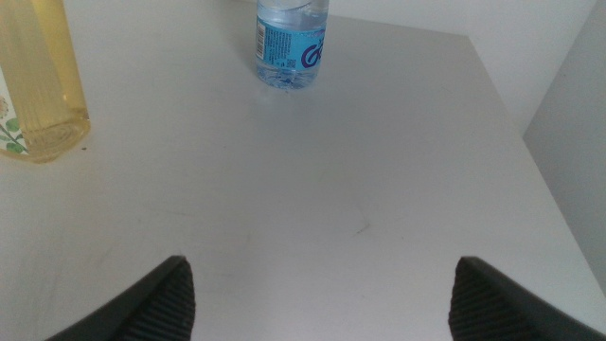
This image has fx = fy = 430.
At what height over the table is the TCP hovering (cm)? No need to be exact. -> 11
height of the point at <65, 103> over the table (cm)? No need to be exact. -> 3
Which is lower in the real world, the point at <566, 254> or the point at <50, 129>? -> point at <566, 254>
